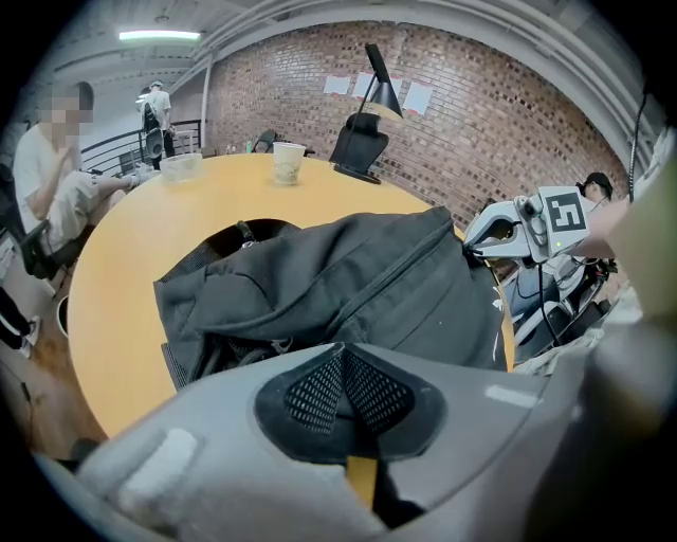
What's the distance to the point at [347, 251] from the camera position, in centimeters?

13.5 cm

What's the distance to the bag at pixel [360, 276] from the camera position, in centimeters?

12.5 cm

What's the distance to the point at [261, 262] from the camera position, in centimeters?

9.3 cm

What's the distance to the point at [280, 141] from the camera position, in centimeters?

184.1 cm

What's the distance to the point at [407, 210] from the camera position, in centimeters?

46.4 cm

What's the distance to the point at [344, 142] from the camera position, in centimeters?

117.6 cm

